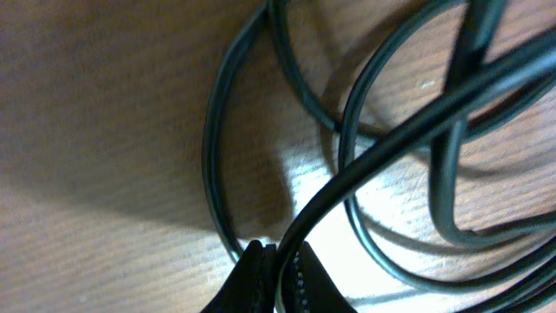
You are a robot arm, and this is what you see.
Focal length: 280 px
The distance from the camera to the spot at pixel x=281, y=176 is 9.5 cm.
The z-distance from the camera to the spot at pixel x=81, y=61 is 7.7 cm.
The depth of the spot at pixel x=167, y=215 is 9.7 cm.
